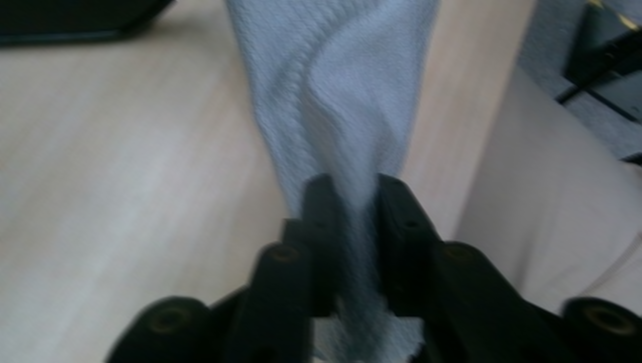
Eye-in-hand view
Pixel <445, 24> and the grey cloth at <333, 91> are 9.0 cm apart.
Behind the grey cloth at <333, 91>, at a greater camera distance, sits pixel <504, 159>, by 11.9 cm.
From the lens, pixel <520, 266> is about 20.4 cm away.
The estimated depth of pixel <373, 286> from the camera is 8.3 cm.
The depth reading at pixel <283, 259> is 6.5 cm.
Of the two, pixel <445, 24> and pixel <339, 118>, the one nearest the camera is pixel <339, 118>.
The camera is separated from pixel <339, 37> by 9.1 cm.
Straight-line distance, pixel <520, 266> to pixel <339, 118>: 18.4 cm.
